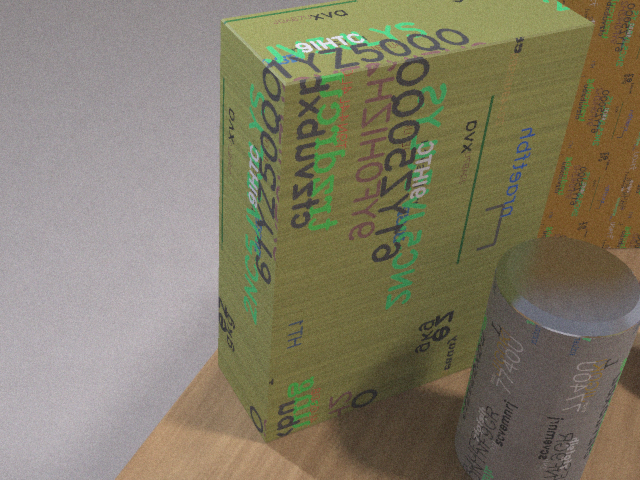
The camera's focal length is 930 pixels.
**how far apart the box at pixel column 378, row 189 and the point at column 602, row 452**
Approximately 199mm.

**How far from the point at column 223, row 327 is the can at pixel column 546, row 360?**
Around 175mm.

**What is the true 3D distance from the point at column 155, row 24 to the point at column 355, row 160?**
I get 2201mm.

